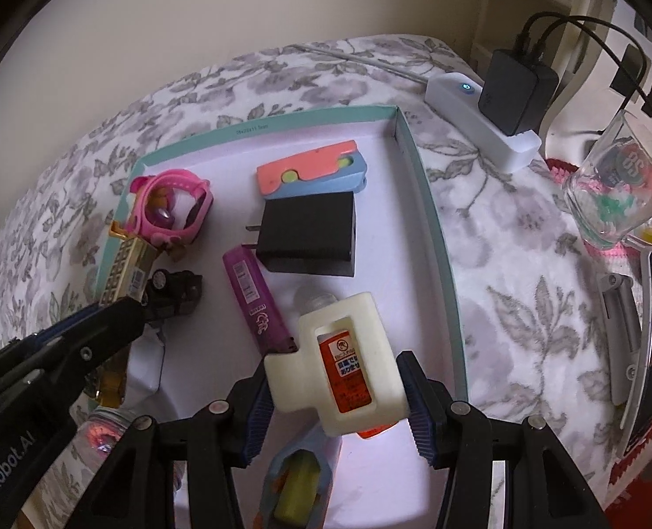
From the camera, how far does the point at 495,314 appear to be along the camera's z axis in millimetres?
138

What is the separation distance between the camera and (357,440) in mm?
120

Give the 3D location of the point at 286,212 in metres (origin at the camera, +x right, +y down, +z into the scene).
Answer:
(-0.022, -0.028, 0.145)

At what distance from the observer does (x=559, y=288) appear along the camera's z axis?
137mm

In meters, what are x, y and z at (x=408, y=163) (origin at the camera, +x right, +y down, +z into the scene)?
(0.056, -0.070, 0.171)

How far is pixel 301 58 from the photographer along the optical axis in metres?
0.28

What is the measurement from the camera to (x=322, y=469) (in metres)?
0.07

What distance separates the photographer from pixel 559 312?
131 millimetres

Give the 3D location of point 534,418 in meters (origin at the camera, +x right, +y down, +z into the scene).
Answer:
(0.066, 0.047, 0.055)

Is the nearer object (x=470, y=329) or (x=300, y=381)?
(x=300, y=381)

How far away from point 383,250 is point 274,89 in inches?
8.86

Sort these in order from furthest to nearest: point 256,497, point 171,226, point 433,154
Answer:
1. point 433,154
2. point 171,226
3. point 256,497

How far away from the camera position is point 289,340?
0.444 feet

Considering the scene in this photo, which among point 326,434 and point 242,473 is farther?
point 242,473

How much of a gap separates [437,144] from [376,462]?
23.0 cm

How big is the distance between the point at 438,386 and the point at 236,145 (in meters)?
0.22

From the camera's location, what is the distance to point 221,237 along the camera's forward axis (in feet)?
0.58

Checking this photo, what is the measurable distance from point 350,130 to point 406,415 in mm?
196

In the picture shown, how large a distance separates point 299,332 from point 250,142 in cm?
16.8

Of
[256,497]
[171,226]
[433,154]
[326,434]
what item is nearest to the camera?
[326,434]

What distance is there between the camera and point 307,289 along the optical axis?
15.4 cm

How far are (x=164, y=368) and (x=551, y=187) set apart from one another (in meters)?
0.34

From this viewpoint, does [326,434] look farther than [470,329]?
No
